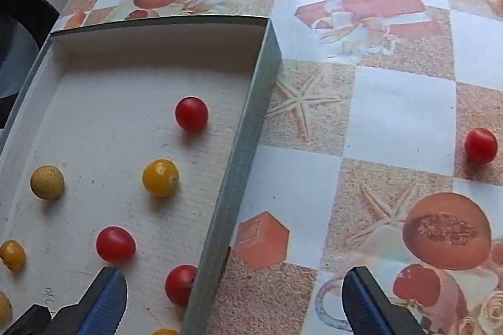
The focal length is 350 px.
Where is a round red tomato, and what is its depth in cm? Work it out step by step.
Location: (115, 244)
Endpoints: (109, 226), (120, 261)
Size in pixels = sqrt((120 - 109)^2 + (261 - 226)^2) = 37 px
Real size: about 2.1 cm
Distance from the camera = focal length * real size / size in pixels = 350 * 2.1 / 37 = 19.9 cm
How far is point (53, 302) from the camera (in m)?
0.216
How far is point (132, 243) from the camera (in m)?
0.199
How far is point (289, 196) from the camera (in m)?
0.192
